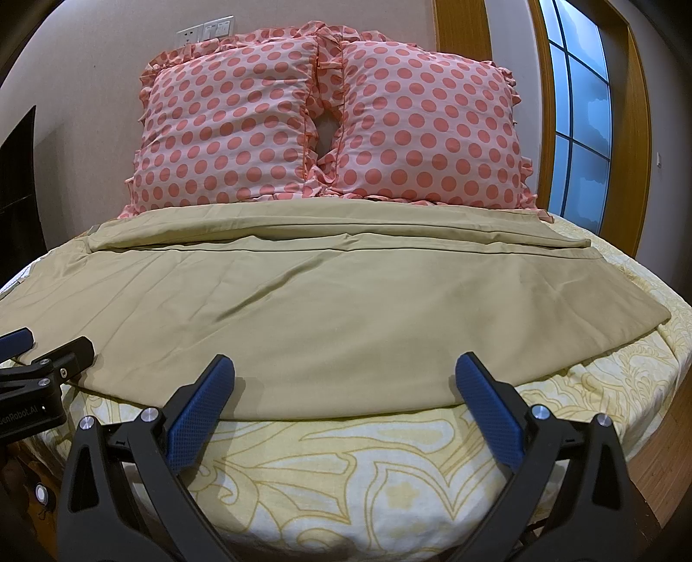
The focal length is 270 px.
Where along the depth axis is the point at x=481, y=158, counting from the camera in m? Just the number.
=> 0.413
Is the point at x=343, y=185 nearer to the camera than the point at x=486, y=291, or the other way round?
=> point at x=486, y=291
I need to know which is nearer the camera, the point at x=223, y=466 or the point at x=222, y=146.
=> point at x=223, y=466
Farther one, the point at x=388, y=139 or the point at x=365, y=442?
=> point at x=388, y=139
